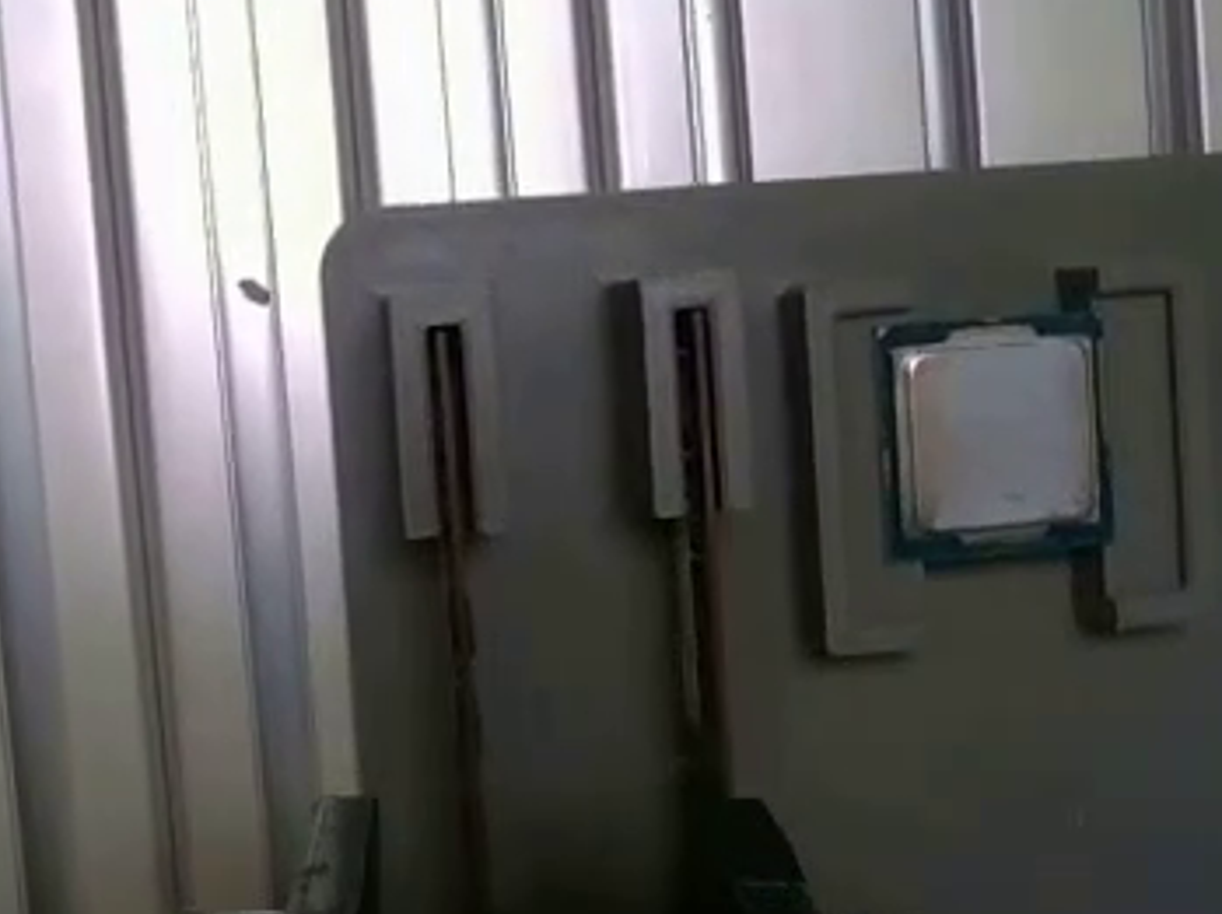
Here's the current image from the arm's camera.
sensor-to-square processor chip distance ... 21.3 cm
the square processor chip grasp width ... 3.4 cm
